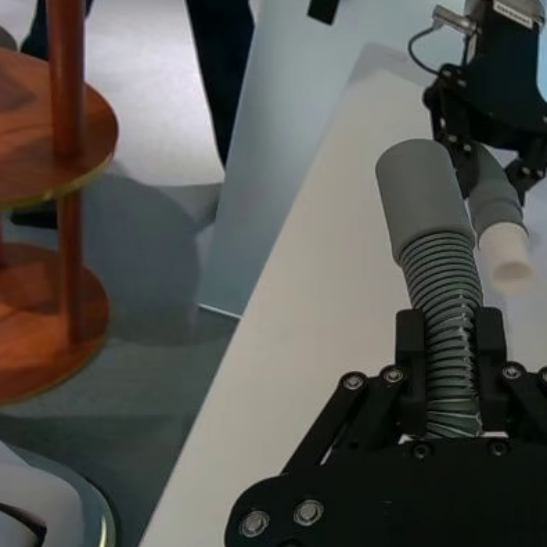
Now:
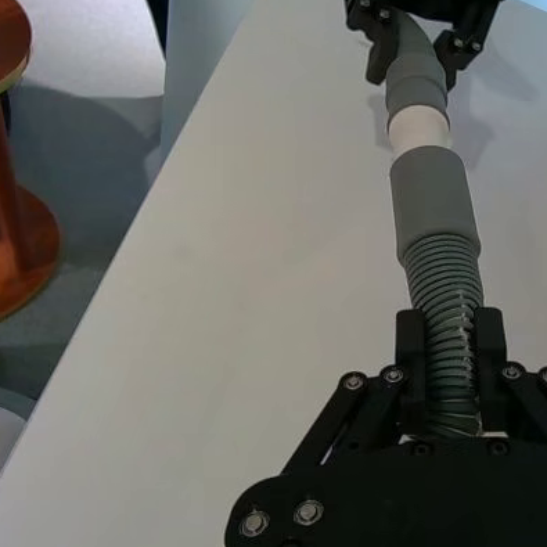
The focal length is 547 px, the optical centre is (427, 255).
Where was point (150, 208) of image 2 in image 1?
[257, 298]
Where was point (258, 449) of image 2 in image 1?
hidden
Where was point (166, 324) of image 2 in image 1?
[275, 401]
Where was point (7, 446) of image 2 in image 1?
[58, 515]
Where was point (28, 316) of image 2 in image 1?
[73, 387]
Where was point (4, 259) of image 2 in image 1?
[58, 331]
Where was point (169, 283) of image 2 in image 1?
[275, 364]
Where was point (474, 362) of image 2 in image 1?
on the gripper
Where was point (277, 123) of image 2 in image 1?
[356, 227]
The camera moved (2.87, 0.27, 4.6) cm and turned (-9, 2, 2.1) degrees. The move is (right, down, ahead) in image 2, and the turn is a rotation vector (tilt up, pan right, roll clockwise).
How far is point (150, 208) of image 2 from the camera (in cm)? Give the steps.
Same point in image 1: (257, 298)
Lens distortion: small
With the camera's turn undone = (257, 298) rotated by (9, -2, -2.1) degrees = (236, 219)
Shift in x = 236 - 150 = 86 px
Pixels from centre = 236 - 427 = -191 px
Depth = (focal length * move right - pixels from centre * move ahead) / shift = (547 * 2.87 - (-191) * 4.6) / 86 = (1569.89 - (-878.6)) / 86 = 2448.49 / 86 = 28.5 cm
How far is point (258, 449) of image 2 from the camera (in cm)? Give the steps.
Same point in image 1: hidden, so can't triangulate
Depth ≈ 21.6 cm
